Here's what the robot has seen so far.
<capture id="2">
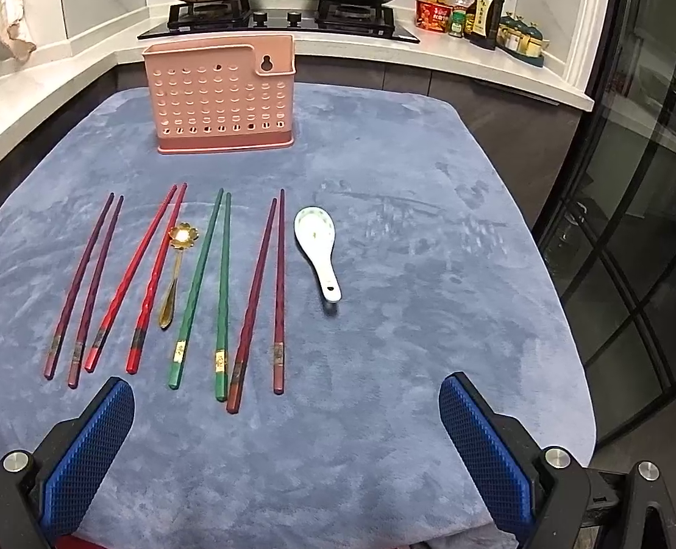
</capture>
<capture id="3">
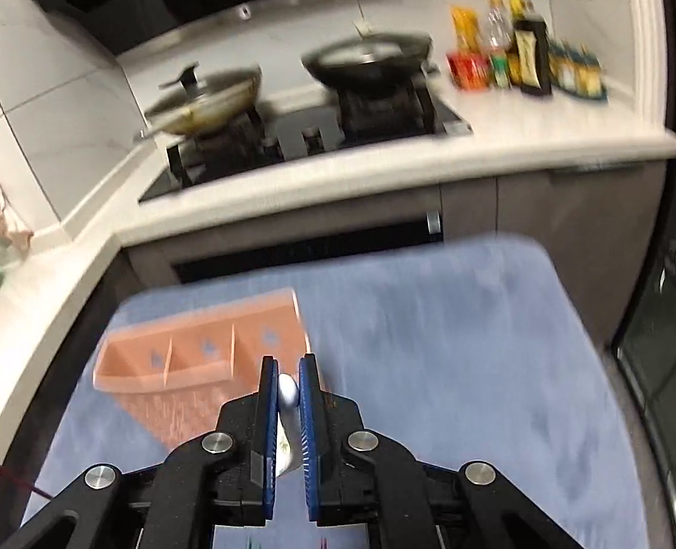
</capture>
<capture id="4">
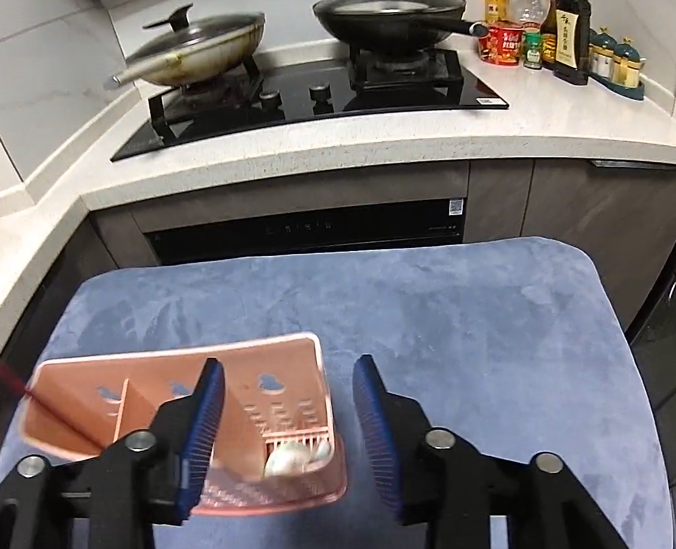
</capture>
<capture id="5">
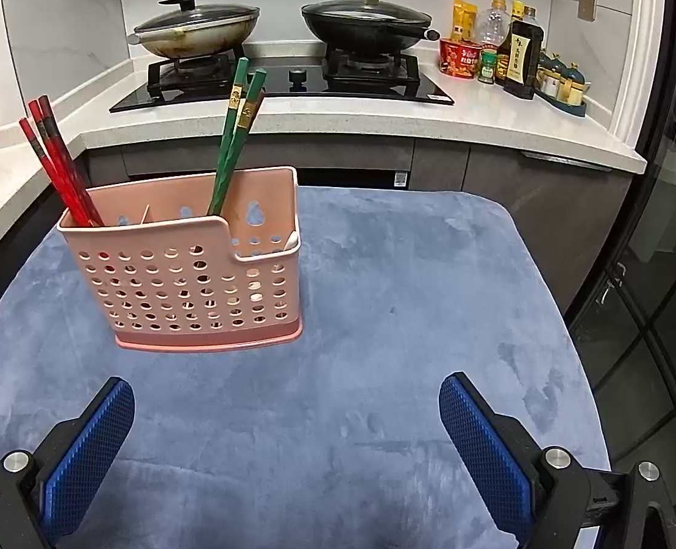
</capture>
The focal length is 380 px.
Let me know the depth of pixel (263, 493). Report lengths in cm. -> Roughly 24.1 cm.
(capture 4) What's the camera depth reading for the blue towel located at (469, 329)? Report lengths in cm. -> Roughly 34.5 cm.
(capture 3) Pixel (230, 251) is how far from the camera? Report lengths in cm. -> Roughly 75.7 cm.
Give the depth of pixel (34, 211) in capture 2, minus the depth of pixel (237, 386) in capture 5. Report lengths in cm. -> 5.1 cm.
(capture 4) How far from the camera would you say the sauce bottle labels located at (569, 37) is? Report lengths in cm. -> Roughly 61.2 cm.
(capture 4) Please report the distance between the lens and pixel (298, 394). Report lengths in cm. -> Roughly 22.5 cm.
